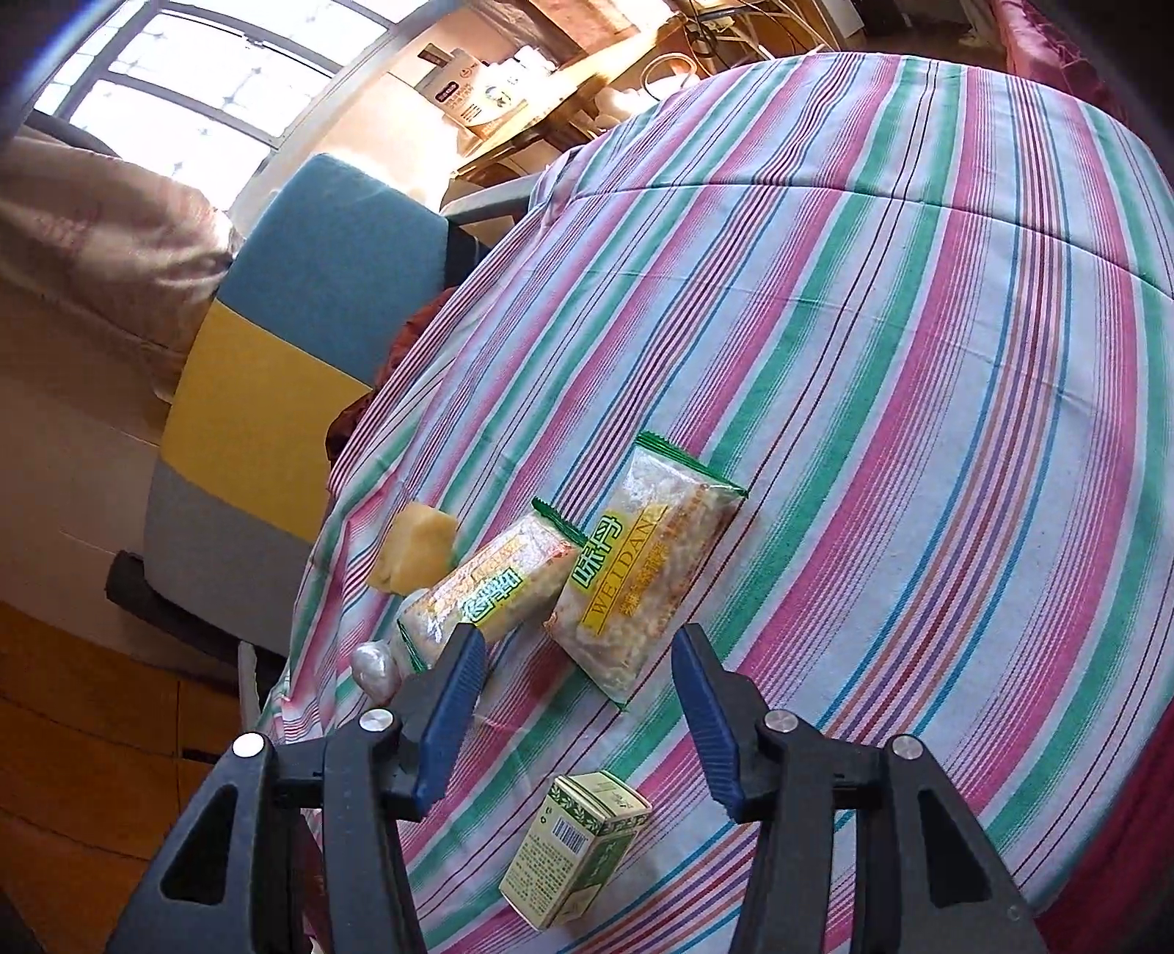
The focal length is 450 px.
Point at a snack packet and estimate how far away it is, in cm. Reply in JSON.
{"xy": [670, 505], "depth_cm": 17.5}
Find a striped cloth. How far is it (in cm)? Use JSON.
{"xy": [886, 286], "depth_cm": 15.3}
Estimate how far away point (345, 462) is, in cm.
42.7
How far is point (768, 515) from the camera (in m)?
0.168
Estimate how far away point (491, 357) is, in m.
0.360
